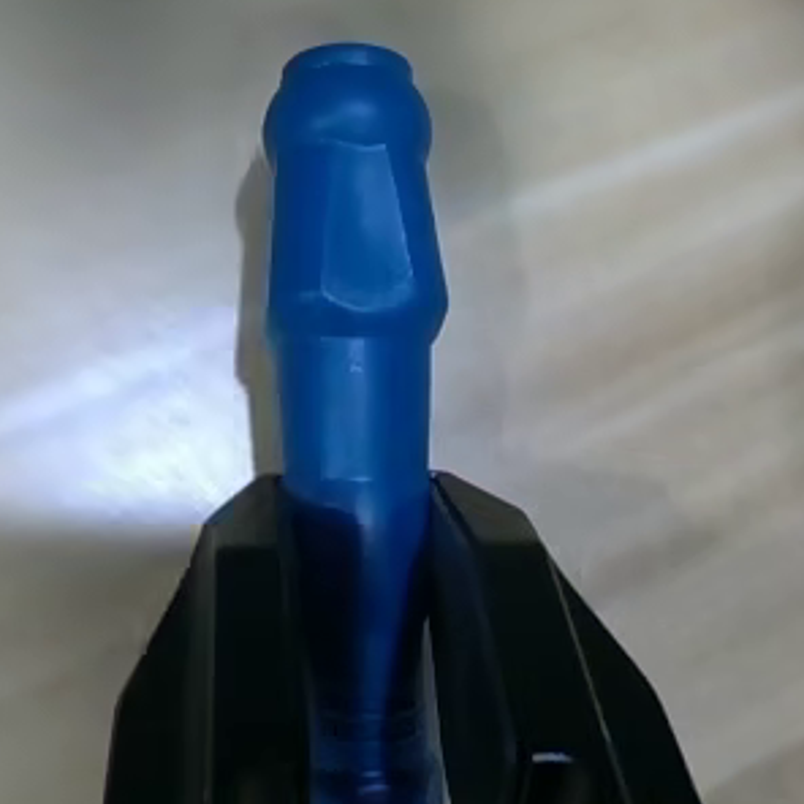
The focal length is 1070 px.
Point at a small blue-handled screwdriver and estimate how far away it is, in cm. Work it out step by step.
Location: (359, 346)
Opposite edges: (280, 449), (426, 447)
Span in the image = sqrt((426 - 280)^2 + (449 - 447)^2) = 146 px
Actual span ≈ 1.6 cm
Depth = focal length * actual span / span in the image = 1070 * 1.6 / 146 = 11.7 cm
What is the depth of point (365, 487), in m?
0.116
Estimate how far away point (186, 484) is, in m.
0.149
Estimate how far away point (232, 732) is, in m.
0.083
